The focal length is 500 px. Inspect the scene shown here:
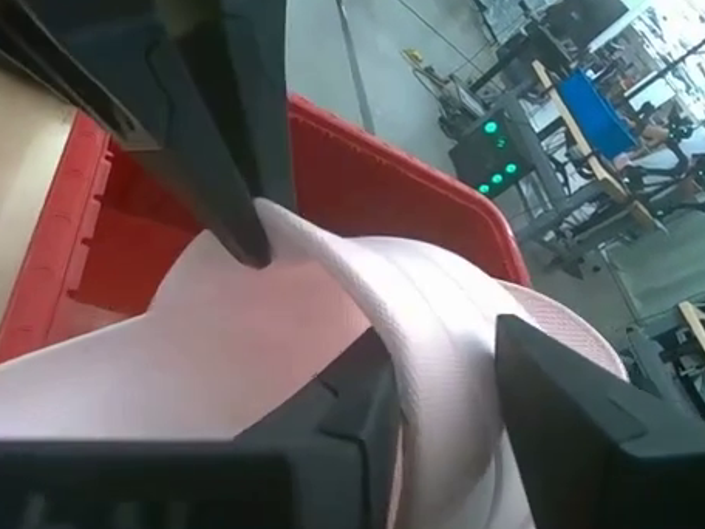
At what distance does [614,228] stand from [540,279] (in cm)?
74.6

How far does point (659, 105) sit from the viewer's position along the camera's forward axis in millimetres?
3881

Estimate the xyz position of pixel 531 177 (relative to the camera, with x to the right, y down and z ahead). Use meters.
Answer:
(1.319, -0.645, 3.620)

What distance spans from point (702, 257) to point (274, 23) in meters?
4.690

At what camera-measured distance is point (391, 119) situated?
3.411 metres

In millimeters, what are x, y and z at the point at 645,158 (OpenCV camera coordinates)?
(2204, -797, 3608)

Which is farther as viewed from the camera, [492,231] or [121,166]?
[492,231]

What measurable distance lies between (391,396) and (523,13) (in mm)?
5311

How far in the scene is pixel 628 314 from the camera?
13.557 ft

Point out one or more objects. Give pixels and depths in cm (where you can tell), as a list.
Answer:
- pink strap [436,322]: 10.1 cm
- bin [99,228]

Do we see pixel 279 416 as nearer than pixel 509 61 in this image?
Yes

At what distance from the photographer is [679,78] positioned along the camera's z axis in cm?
386.7

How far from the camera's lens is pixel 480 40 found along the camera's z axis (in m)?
5.196

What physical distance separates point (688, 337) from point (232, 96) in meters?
3.288

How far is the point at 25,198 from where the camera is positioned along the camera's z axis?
18.40 inches

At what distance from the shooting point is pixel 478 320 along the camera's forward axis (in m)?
0.110

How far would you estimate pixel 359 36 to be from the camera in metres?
3.811

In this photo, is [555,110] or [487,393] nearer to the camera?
[487,393]
